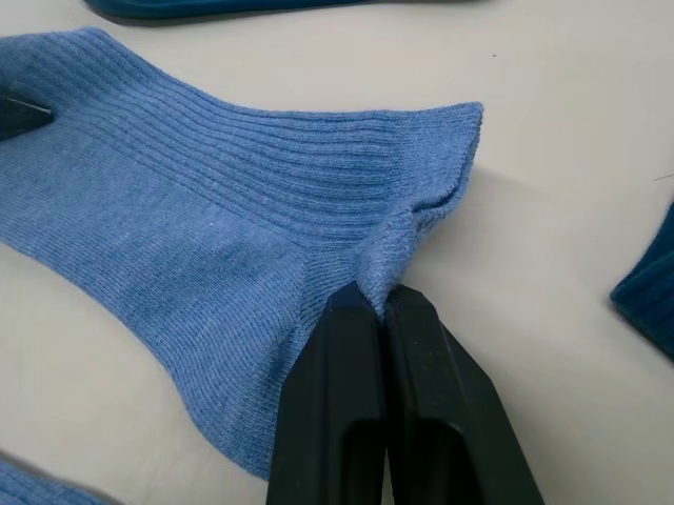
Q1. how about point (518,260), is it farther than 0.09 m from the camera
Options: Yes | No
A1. Yes

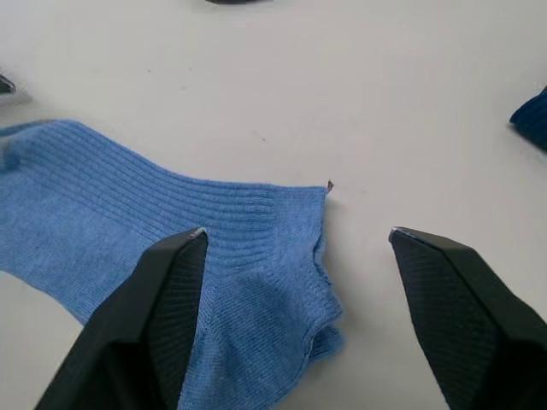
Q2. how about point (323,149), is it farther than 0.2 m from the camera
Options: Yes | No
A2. No

